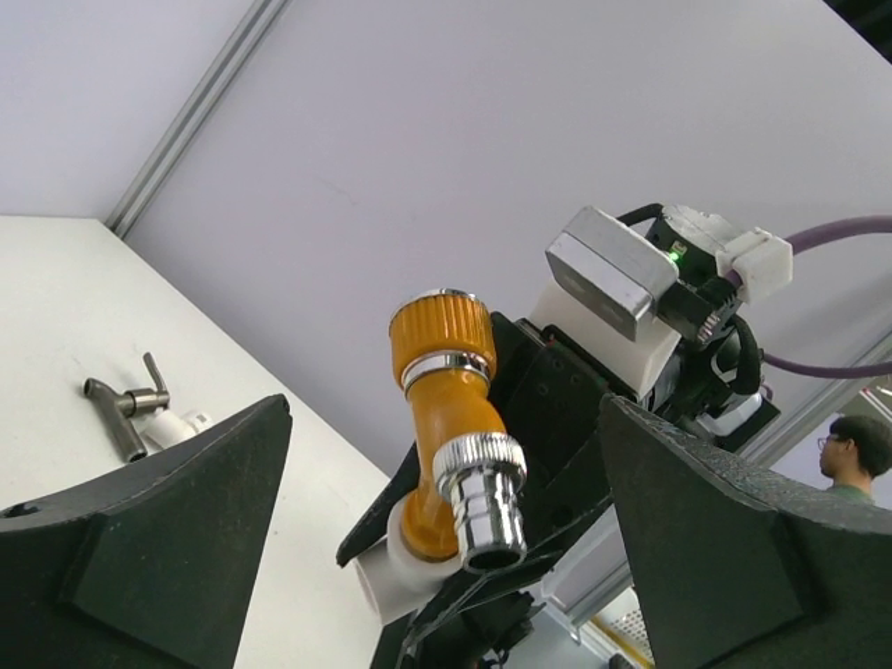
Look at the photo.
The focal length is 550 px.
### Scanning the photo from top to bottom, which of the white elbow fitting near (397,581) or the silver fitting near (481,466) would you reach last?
The white elbow fitting

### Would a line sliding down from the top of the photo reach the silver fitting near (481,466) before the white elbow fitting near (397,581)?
Yes

